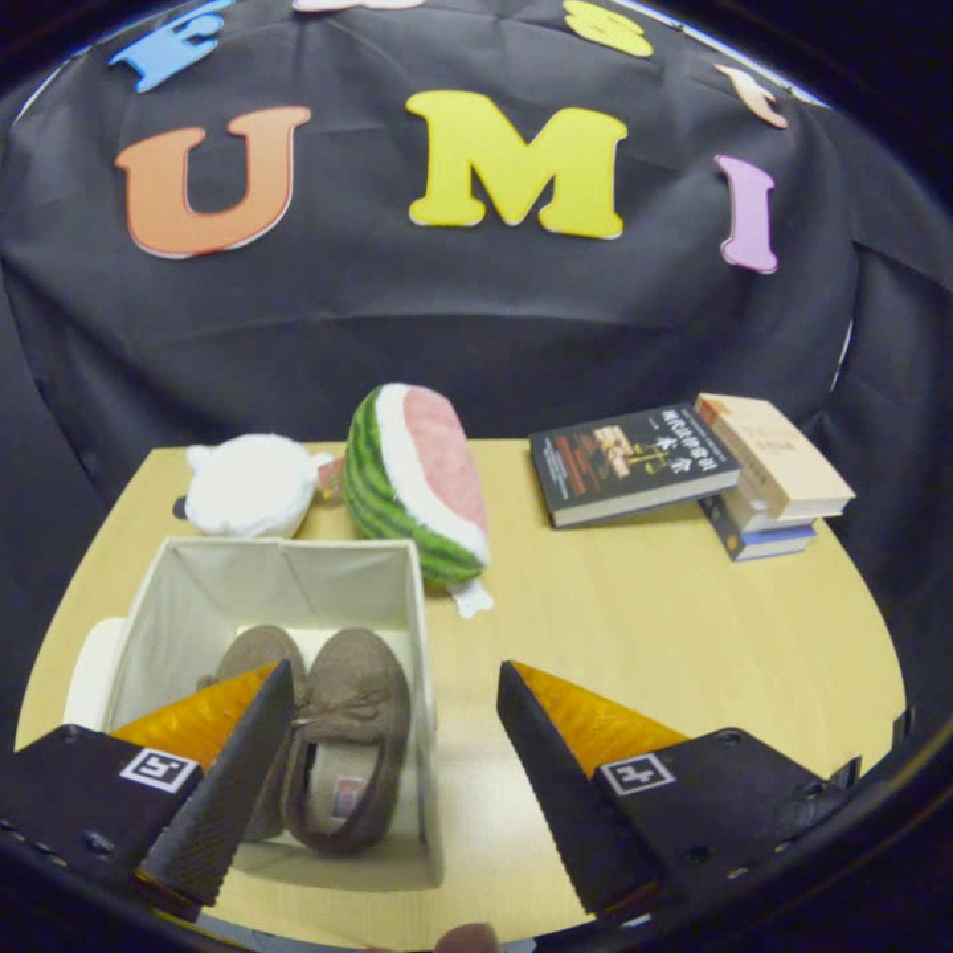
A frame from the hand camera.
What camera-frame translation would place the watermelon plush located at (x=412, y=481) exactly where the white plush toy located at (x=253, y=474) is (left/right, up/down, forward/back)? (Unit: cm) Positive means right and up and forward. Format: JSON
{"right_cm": -17.0, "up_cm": 0.8, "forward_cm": 3.8}
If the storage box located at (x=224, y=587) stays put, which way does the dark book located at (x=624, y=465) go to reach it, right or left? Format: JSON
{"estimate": "left"}
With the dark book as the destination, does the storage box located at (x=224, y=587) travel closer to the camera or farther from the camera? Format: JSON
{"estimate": "farther"}
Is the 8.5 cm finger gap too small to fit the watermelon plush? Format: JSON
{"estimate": true}
